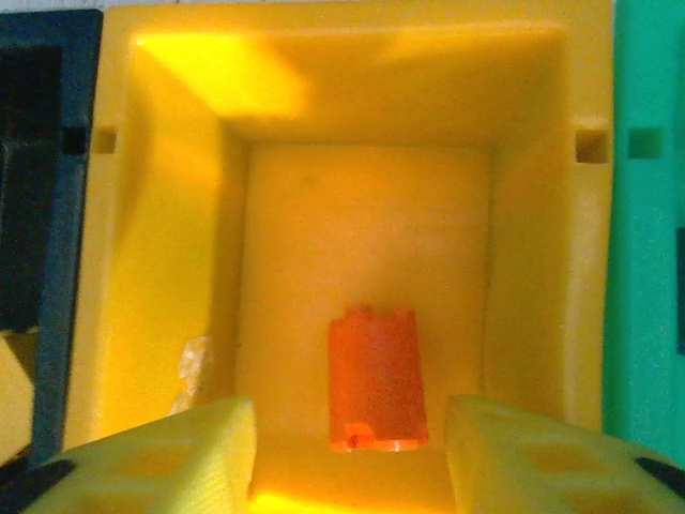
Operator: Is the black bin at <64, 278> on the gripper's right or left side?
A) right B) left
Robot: B)
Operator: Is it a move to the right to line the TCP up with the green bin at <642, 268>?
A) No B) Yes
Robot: B)
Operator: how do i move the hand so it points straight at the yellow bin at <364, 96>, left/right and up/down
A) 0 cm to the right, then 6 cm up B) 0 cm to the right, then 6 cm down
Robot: A)
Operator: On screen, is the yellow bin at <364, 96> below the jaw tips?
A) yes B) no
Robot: B)
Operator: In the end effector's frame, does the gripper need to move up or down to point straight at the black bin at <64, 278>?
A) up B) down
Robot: A)
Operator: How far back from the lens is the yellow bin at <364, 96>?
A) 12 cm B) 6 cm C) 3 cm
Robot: A)
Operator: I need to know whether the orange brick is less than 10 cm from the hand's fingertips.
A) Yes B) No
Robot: A)
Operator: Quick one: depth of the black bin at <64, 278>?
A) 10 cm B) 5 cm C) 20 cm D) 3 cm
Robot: A)
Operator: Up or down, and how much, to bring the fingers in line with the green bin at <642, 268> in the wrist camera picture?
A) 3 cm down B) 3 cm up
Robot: B)
